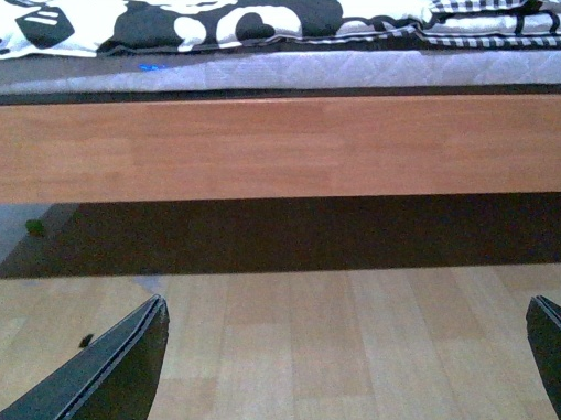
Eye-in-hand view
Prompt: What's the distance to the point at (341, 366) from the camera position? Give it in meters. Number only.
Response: 0.736

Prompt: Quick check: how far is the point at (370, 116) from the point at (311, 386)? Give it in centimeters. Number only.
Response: 43.9

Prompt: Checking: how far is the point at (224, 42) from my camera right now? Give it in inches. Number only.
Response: 24.9

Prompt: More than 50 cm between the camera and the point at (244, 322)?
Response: Yes

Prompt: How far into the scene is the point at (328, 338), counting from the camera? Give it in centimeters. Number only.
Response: 79.4

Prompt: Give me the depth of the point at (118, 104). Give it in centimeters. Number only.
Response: 65.4

